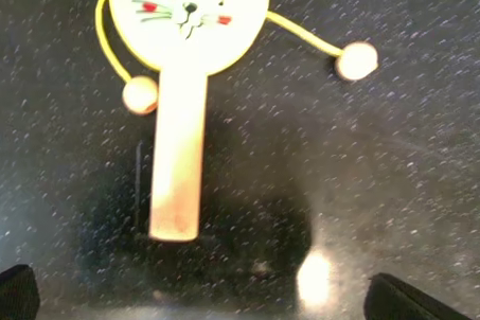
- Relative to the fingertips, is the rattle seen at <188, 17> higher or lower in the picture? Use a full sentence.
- In the picture, the rattle seen at <188, 17> appears higher than the fingertips.
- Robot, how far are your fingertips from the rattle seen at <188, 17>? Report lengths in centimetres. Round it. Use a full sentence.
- The Euclidean distance from the gripper fingertips to the rattle seen at <188, 17> is 8 cm.
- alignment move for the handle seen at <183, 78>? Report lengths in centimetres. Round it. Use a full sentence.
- Depth aside, aligning with the handle seen at <183, 78> needs a move of 1 cm to the left and 5 cm up.
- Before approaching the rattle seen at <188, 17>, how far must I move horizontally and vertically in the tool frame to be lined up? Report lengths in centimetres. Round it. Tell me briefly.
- You'd move 1 cm to the left and 6 cm up.
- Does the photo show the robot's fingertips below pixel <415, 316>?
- No.
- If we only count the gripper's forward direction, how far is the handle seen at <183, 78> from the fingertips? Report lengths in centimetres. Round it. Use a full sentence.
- The remaining forward travel before the fingers are even with the handle seen at <183, 78> is 4 cm.
